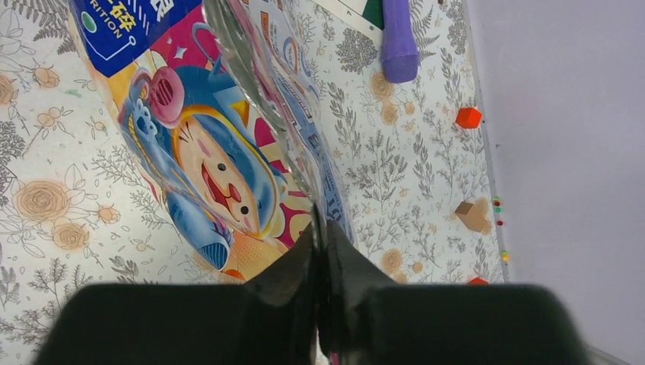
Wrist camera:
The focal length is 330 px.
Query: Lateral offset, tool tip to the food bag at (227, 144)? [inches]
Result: 2.0 inches to the left
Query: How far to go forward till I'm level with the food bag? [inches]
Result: 1.7 inches
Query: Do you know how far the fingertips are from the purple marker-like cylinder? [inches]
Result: 13.4 inches
